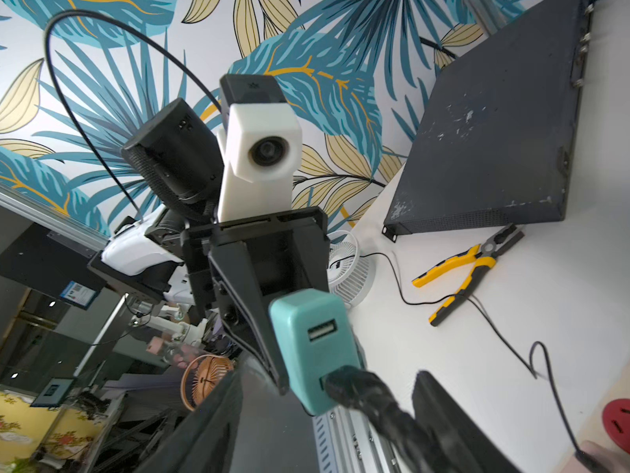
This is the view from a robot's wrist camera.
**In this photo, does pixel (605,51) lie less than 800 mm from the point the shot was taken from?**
Yes

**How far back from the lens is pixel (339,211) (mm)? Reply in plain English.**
Roughly 798 mm from the viewpoint.

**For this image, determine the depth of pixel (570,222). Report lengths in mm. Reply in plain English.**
314 mm, roughly.

